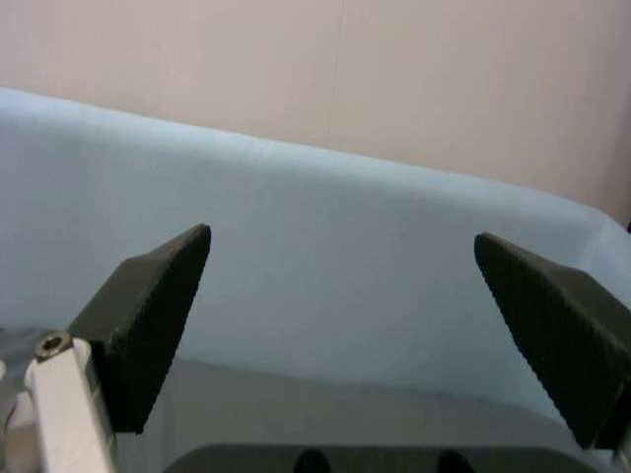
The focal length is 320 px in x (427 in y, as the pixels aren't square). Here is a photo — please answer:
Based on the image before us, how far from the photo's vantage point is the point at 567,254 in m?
0.384

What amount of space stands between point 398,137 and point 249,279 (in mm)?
282

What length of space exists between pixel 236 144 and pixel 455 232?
26.9cm

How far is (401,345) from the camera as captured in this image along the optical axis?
41.5 centimetres

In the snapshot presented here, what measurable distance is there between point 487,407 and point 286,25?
0.490 m

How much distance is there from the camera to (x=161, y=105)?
0.498 meters

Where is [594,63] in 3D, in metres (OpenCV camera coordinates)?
(0.513, -0.239, 0.579)

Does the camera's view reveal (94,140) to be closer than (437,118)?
Yes

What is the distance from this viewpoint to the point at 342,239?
0.383 metres

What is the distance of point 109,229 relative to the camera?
37.8cm

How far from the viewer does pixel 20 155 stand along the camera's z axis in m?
0.362

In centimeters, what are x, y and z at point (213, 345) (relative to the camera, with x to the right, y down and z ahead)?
(-12.8, 10.3, 41.2)

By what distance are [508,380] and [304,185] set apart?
1.109ft

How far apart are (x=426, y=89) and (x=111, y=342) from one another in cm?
50.8

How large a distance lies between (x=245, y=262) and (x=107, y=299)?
30.5 cm

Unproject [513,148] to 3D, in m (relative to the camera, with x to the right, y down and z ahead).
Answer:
(0.354, -0.119, 0.561)

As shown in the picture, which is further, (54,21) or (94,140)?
(54,21)

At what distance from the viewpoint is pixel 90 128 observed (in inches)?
14.24

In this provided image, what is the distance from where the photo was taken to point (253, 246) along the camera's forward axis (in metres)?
0.383

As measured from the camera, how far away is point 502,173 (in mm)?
549
